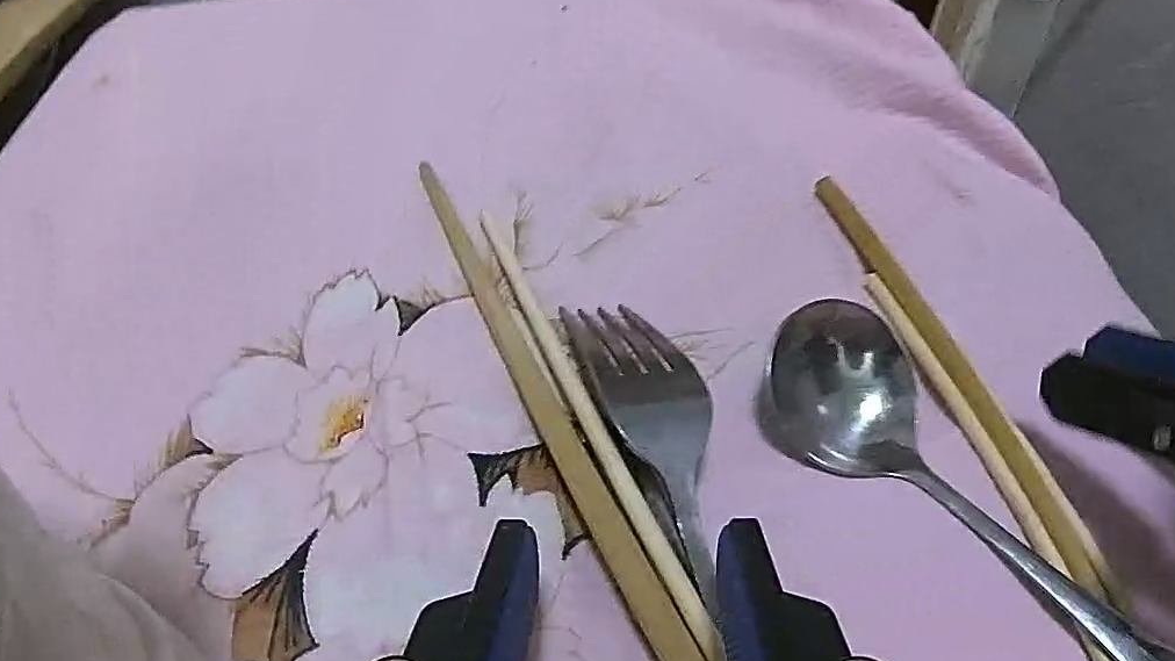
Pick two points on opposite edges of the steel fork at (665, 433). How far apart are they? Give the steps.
Physical size ≈ 2.3 cm
Edge pixels: (626, 454), (712, 408)
Apparent size = sqrt((712 - 626)^2 + (454 - 408)^2) = 98 px
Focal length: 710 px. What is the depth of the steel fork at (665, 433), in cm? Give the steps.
Distance from the camera = focal length * physical size / apparent size = 710 * 2.3 / 98 = 16.7 cm
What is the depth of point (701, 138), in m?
0.260
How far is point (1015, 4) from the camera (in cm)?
72.6
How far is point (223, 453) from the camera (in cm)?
15.3
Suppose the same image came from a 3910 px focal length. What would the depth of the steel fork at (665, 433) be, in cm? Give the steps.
Distance from the camera = focal length * physical size / apparent size = 3910 * 2.3 / 98 = 91.8 cm
